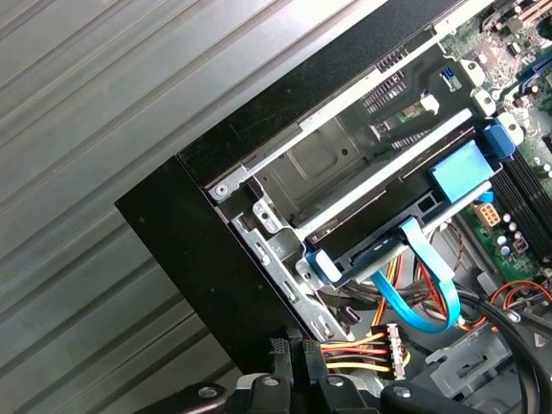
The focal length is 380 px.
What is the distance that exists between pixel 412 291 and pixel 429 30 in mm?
183

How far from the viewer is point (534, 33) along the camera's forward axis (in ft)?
1.071

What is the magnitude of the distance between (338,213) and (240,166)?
0.179ft

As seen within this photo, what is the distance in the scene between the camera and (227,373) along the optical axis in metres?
0.350

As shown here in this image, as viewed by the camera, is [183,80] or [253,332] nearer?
[253,332]

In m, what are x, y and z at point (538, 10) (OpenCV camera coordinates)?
(0.217, -0.163, 0.312)

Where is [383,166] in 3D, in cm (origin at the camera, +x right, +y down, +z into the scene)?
(5.5, -2.1, 19.4)

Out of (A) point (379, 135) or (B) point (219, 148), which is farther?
(A) point (379, 135)

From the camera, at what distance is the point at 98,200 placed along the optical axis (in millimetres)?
341

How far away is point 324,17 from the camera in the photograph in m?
0.340

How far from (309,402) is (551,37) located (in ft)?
1.224

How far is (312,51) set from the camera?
0.341 m

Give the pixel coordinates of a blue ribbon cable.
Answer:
(450,301)

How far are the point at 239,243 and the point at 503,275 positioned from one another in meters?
0.280

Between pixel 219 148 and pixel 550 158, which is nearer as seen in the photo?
pixel 219 148

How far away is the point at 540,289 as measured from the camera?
311 mm

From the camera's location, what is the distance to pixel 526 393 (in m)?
0.235

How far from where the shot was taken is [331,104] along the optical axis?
0.173m
